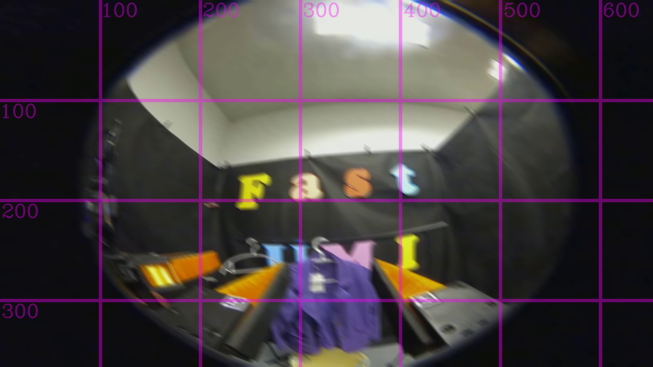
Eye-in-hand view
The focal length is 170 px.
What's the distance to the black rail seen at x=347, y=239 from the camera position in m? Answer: 0.522 m
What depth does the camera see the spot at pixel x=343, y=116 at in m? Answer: 1.944 m
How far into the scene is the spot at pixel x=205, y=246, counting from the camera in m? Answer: 0.895 m
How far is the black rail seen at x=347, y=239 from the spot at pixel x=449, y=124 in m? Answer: 2.526 m
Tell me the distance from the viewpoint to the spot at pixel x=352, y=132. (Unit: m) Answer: 1.791 m
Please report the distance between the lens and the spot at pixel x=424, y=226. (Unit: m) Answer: 0.996 m
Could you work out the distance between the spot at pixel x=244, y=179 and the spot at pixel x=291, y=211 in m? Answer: 0.526 m
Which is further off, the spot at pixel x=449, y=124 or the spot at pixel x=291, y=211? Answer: the spot at pixel x=449, y=124
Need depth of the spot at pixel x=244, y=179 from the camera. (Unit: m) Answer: 1.237 m
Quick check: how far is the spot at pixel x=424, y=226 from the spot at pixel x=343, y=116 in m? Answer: 1.734 m
